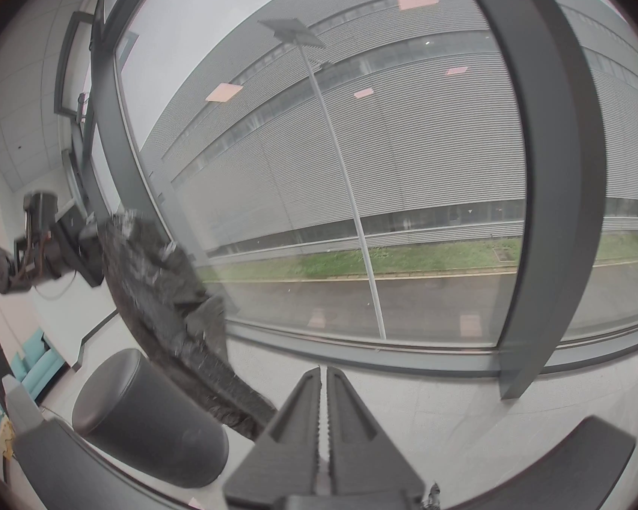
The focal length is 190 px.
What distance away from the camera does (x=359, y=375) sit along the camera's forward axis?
0.62 m

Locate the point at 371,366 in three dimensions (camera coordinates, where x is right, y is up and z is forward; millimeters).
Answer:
(187, -393, 614)

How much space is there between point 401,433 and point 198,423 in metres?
0.59

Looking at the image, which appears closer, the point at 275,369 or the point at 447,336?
the point at 447,336

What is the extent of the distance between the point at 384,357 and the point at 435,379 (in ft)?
0.63

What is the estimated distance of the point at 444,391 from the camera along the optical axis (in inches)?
18.25

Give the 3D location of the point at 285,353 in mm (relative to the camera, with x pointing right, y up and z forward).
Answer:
(-146, -429, 786)

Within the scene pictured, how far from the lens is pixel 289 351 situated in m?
0.78

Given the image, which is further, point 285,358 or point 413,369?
point 285,358

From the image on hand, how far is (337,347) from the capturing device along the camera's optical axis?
716mm

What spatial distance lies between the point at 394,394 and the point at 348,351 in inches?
9.13

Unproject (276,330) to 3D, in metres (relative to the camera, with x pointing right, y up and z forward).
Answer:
(-0.205, -0.358, 0.877)

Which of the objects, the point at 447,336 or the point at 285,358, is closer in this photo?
the point at 447,336

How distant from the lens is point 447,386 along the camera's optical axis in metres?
0.47

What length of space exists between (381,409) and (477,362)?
348 millimetres

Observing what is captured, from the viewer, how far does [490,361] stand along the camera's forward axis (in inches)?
17.44

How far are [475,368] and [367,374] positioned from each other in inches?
14.56

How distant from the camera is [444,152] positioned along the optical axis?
362 millimetres

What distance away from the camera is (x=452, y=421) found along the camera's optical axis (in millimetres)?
371

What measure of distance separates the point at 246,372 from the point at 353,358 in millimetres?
489

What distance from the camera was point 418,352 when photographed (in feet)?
1.92
